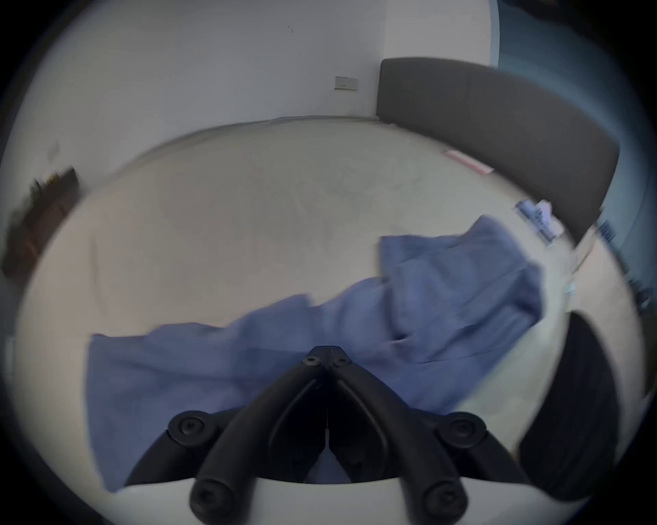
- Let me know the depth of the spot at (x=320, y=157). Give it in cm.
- Roughly 42.0 centimetres
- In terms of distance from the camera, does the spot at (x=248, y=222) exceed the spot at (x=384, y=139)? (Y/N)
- N
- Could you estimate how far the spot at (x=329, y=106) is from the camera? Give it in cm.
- Roughly 104.9 centimetres
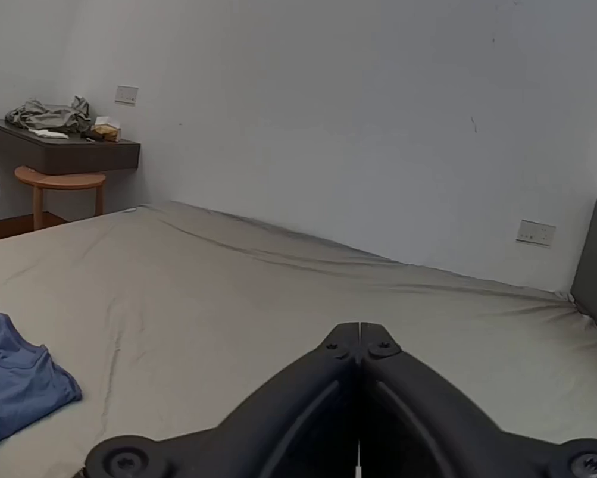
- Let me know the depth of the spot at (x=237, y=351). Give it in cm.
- Roughly 71.1 centimetres
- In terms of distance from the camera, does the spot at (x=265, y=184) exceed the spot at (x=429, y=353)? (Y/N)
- Y
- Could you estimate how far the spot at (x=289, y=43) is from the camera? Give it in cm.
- Roughly 134.5 centimetres
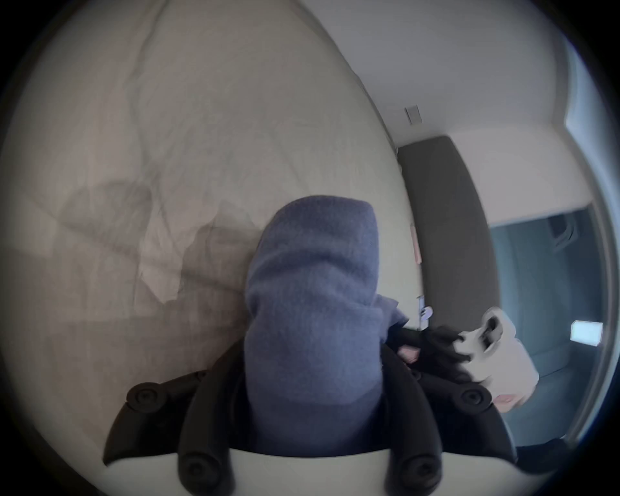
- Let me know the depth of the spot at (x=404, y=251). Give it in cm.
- Roughly 51.1 centimetres
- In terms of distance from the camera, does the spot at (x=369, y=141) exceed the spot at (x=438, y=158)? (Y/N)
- N
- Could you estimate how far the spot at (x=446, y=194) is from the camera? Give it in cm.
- Roughly 97.4 centimetres
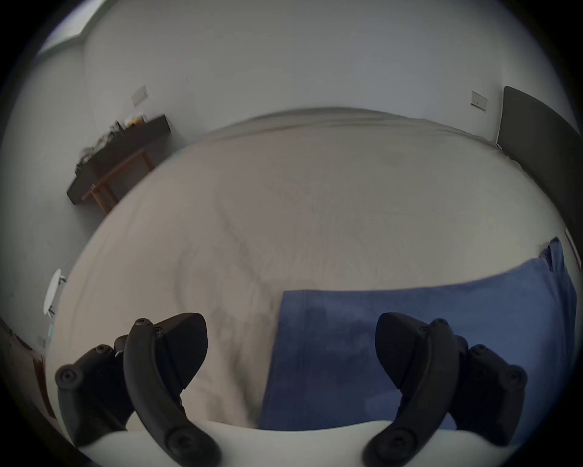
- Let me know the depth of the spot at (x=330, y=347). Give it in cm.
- Roughly 9.4 centimetres
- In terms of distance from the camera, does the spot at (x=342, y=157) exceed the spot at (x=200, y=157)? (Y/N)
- N
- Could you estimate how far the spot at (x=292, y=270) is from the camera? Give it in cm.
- Roughly 14.9 centimetres
